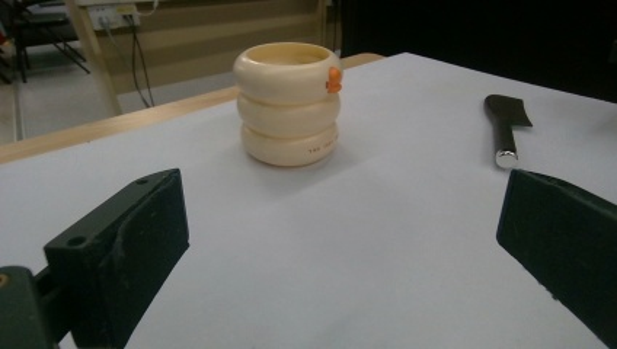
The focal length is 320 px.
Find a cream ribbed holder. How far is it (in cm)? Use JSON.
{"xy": [288, 73], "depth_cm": 26.2}
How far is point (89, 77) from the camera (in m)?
2.548
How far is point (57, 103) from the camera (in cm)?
215.5
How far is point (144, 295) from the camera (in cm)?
7.1
